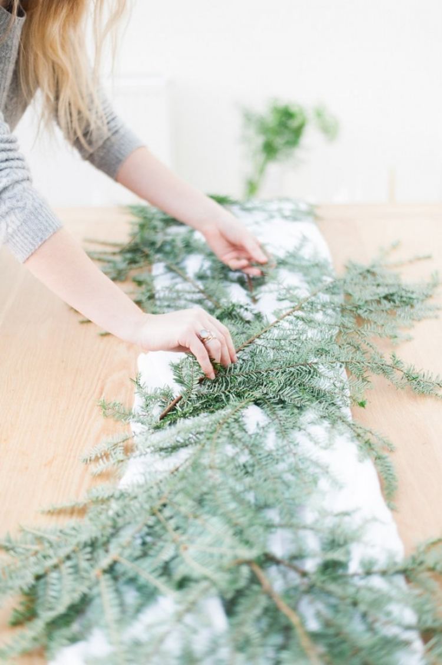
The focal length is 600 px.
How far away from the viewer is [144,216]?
1.15 metres

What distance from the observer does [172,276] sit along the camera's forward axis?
98 centimetres

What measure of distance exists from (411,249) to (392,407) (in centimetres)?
45

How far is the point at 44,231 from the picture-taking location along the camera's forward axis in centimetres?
74

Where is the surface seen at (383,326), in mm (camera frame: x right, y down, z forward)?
(236, -8, 867)

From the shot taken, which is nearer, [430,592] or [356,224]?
[430,592]

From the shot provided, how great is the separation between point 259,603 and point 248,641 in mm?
27

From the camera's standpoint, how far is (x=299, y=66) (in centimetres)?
229

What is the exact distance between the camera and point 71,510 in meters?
0.60

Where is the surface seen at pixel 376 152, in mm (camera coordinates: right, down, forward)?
(633, -734, 2438)

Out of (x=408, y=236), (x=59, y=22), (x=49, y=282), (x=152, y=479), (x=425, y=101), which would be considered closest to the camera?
(x=152, y=479)

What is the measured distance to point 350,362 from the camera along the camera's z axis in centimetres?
76

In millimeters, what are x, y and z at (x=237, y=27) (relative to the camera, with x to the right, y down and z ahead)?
(62, -1130, 2215)

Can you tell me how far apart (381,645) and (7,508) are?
1.25 feet

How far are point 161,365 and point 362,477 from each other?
296mm

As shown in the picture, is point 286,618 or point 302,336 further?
point 302,336

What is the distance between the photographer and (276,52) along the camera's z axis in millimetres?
2258

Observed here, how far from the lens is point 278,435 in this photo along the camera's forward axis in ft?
2.06

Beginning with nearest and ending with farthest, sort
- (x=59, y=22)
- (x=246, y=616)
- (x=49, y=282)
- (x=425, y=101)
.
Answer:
(x=246, y=616), (x=49, y=282), (x=59, y=22), (x=425, y=101)

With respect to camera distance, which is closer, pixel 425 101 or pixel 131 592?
pixel 131 592

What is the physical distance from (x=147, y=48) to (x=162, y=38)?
0.07 m

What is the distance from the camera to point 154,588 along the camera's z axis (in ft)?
1.61

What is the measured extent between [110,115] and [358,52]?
1504 mm
